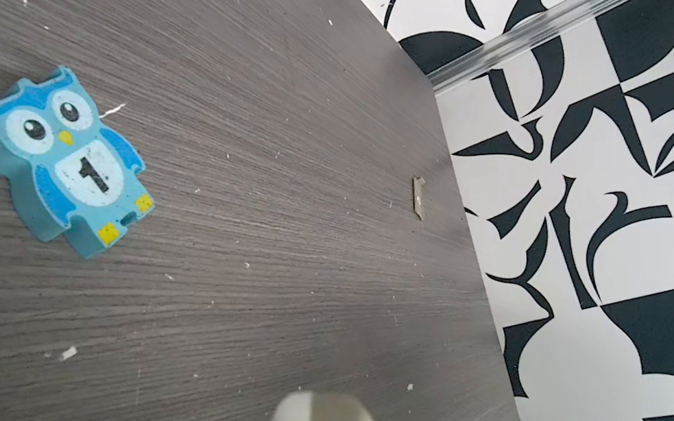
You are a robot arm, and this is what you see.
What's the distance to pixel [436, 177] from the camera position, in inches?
28.6 inches

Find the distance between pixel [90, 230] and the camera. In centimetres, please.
19.4 centimetres

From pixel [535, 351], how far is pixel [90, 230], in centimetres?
76.7 centimetres

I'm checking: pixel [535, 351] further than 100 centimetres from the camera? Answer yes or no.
no

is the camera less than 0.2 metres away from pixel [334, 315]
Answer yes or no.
no

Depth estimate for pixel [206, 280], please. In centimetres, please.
26.2 centimetres

